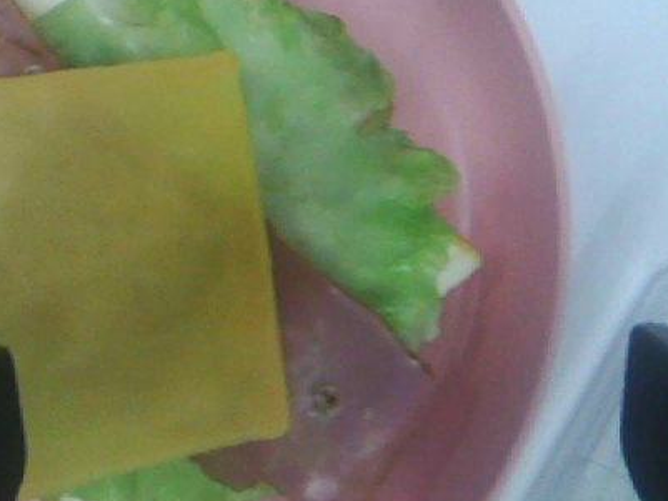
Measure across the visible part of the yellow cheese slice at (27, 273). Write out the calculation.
Actual span ≈ 7.3 cm
Opposite edges: (2, 79), (55, 491)
Apparent span = √((55 - 2)² + (491 - 79)²) = 415 px
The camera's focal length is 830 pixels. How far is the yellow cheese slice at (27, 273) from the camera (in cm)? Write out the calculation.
Distance = focal length · actual span / apparent span = 830 · 7.3 / 415 = 14.6 cm
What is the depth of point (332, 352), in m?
0.18
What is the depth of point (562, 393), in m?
0.24
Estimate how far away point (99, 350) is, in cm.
15.0
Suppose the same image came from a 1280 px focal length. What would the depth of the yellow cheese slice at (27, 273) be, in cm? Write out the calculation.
Distance = focal length · actual span / apparent span = 1280 · 7.3 / 415 = 22.5 cm
